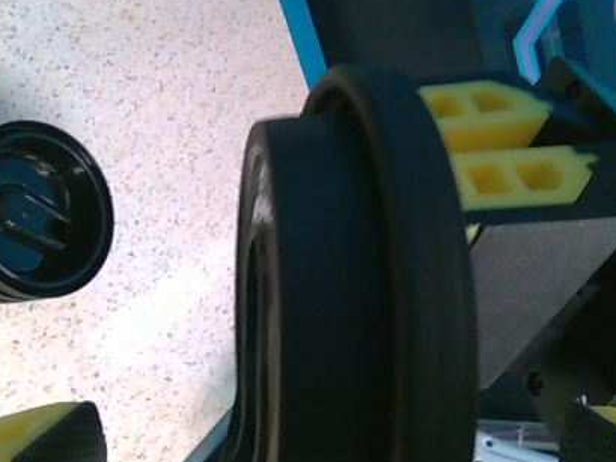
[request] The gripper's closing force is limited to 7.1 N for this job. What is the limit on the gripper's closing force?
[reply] The closing force is limited to 7.1 N.
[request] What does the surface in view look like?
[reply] It is a pale surface covered in small speckles.
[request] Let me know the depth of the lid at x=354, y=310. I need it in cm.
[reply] 6.8 centimetres
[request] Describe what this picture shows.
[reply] A large black round-edged object fills the middle of a close-up view, with a round black item to its left on a speckled surface and yellow parts with square openings to its right.
